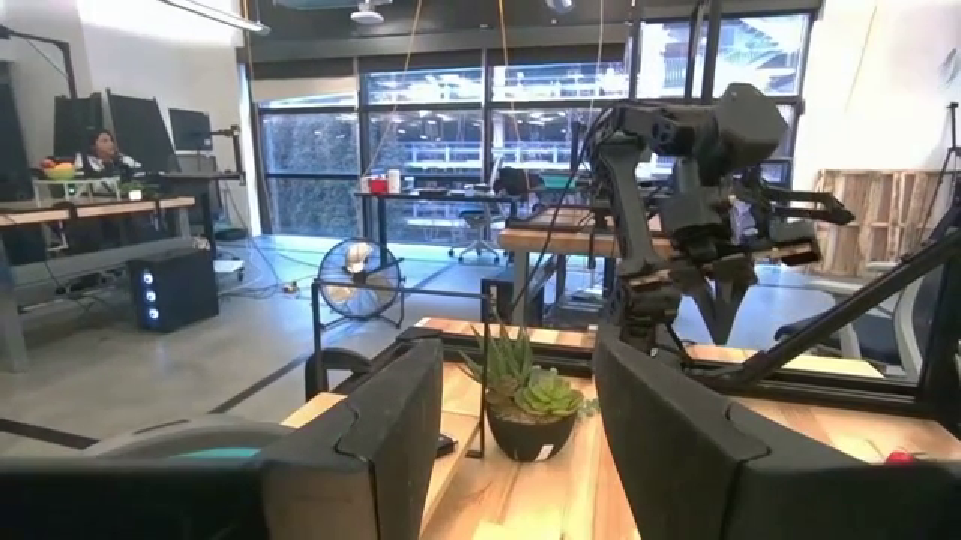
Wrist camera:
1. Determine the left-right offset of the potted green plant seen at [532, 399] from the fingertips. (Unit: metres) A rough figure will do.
right 0.04m
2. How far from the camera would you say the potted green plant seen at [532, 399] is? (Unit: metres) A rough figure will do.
0.51m
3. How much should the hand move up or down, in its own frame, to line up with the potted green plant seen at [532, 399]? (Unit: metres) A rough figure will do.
down 0.24m
